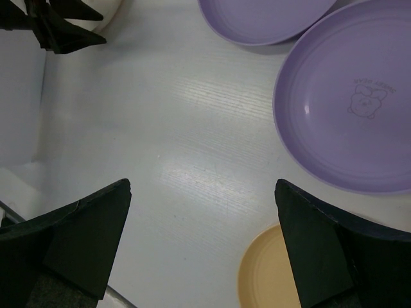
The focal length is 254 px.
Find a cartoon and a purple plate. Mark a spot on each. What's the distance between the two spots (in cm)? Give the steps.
Cartoon: at (364, 104), depth ≈ 27.4 cm
Purple plate: at (321, 141), depth ≈ 29.5 cm
Gap across the image ≈ 5.6 cm
Depth gap = 29.5 - 27.4 = 2.1 cm
Total distance = √(gap across the image² + depth gap²) = √(5.6² + 2.1²) = 6.0 cm
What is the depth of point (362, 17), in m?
0.266
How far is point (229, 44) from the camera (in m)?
0.346
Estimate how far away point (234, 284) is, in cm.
35.6
